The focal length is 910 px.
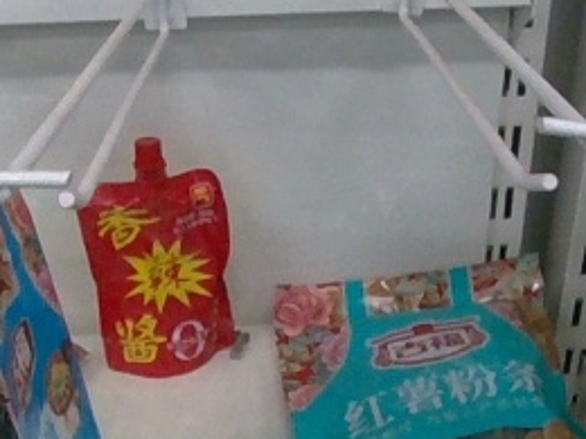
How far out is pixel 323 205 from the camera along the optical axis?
2.147 ft

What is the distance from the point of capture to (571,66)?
0.650 metres

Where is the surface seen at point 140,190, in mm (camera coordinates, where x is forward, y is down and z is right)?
(582, -18, -98)

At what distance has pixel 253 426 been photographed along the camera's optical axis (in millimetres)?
595

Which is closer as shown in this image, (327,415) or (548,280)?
(327,415)

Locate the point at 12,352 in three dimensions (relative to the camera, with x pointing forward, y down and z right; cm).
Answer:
(38.0, 5.6, -11.8)

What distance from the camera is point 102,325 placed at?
0.628 meters

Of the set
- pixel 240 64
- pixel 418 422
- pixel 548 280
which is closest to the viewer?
pixel 418 422

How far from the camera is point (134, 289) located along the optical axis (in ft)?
2.002

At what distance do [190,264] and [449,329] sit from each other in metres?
0.180

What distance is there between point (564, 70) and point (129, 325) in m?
0.356

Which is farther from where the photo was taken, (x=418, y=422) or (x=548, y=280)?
(x=548, y=280)

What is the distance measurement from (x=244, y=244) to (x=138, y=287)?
0.090 metres

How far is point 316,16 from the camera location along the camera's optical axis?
58.3 centimetres

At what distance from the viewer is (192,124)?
615 mm

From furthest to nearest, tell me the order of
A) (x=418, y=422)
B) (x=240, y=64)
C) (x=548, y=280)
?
(x=548, y=280) > (x=240, y=64) > (x=418, y=422)

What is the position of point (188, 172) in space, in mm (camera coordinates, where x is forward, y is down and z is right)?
(591, -30, -68)

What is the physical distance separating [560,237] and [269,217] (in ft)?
0.762

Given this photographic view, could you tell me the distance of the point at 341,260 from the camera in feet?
2.218

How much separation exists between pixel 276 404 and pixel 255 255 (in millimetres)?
114

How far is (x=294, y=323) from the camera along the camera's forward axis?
0.660 metres

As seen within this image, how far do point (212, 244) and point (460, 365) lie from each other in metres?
0.183
